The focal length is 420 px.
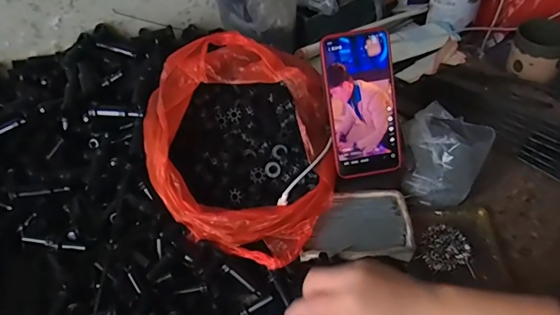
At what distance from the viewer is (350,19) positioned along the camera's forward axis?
2.531 feet

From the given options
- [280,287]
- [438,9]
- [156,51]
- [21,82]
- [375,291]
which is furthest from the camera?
[438,9]

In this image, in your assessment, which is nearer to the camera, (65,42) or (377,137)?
(377,137)

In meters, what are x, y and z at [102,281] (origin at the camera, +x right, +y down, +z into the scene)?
(-0.188, 0.132, 0.443)

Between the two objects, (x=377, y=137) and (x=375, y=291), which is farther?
(x=377, y=137)

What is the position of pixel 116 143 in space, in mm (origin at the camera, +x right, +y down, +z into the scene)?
(-215, -19, 551)

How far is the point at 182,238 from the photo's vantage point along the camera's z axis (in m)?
0.471

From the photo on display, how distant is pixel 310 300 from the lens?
38.0cm

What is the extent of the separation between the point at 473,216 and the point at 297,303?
0.256 meters

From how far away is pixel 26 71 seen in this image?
0.607 metres

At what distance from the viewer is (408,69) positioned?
714 mm

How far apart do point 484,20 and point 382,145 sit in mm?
471

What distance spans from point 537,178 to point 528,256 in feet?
0.388

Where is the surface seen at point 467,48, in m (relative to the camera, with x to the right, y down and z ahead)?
(0.337, -0.196, 0.751)

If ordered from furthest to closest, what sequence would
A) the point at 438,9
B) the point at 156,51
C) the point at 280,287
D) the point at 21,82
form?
the point at 438,9 → the point at 156,51 → the point at 21,82 → the point at 280,287

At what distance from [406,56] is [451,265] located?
0.389m

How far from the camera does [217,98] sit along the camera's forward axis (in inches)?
21.78

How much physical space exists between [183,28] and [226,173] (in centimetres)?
33.7

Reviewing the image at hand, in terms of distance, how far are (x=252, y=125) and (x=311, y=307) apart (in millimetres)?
238

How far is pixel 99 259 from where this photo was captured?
45.4 centimetres

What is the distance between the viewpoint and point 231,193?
501mm

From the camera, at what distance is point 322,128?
0.507 meters

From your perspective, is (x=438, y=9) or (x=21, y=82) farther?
(x=438, y=9)
